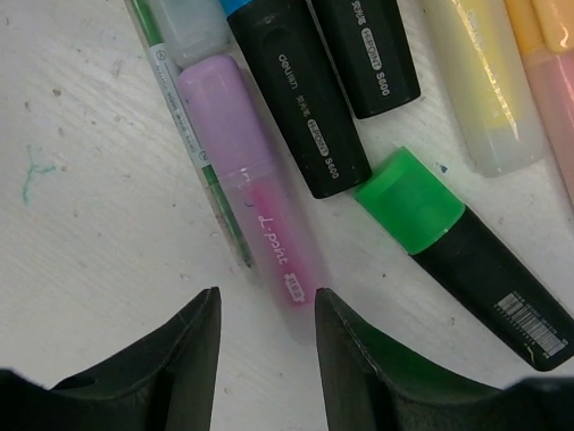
the depth at the spot at pixel 185,139? In m, please. A rough figure will do.
Answer:
0.18 metres
For this image, determine the depth of the spot at pixel 457,364. In m, please. A rough figure will do.
Answer:
0.19 metres
Find the distance between the spot at pixel 107,247 and the spot at pixel 185,139. In m, please. A rough figure will do.
Answer:
0.06 metres
So how far away from us is the spot at pixel 362,288 in this picture? In m, please. A rough figure will do.
Answer:
0.19 metres
From where the camera sits, does the spot at pixel 472,336 lie nearer than the spot at pixel 255,66? True or false?
Answer:
False
How far are the spot at pixel 457,364 and the spot at pixel 255,66 from each other? In m, please. A rough figure will do.
Answer:
0.15 metres
